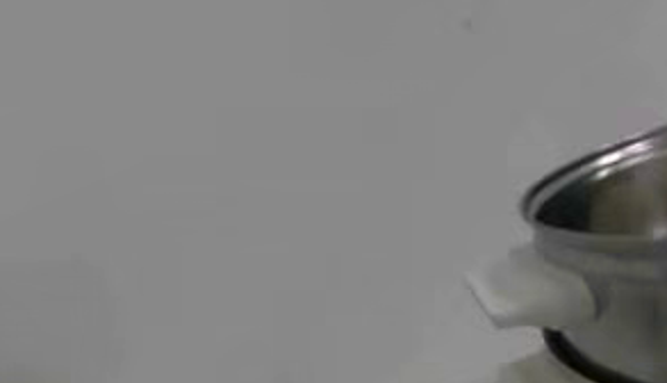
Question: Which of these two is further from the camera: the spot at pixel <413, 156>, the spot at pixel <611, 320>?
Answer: spot at pixel <413, 156>

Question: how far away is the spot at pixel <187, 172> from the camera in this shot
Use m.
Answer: 0.672

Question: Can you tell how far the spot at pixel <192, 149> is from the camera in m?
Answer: 0.670

